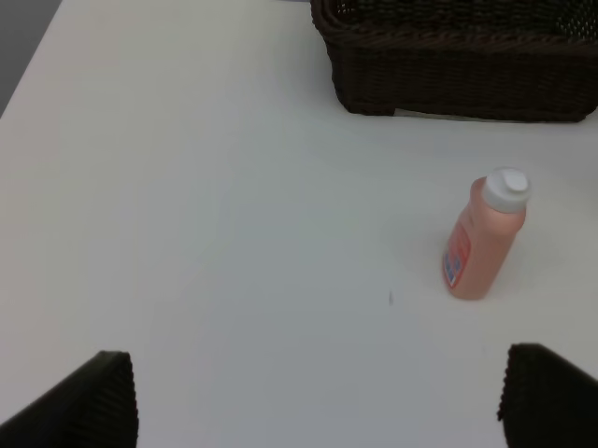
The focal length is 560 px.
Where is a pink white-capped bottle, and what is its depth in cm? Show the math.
Location: (483, 235)
Edges: (457, 220), (511, 244)
Apparent size = √((511 - 457)² + (244 - 220)²) = 59 px
Real size ≈ 3.9 cm
Distance from the camera = focal length × real size / apparent size = 560 × 3.9 / 59 = 37.0 cm
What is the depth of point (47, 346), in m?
0.383
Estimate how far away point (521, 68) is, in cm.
46.5
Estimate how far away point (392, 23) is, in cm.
60.9
